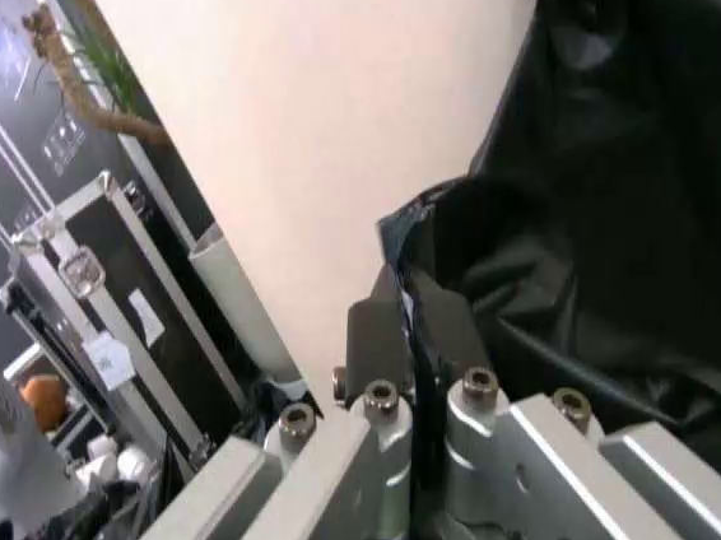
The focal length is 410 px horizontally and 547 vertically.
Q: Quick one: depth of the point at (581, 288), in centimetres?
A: It's roughly 41.6 centimetres from the lens.
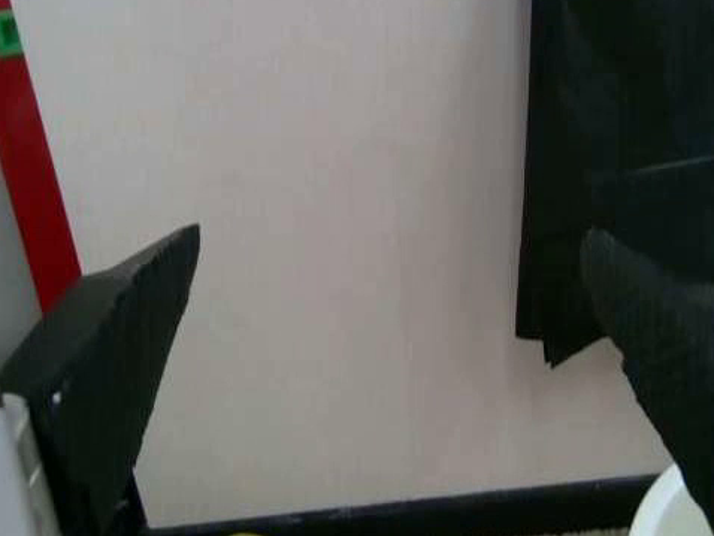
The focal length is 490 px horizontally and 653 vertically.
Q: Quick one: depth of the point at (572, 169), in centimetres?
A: It's roughly 40.4 centimetres from the lens.
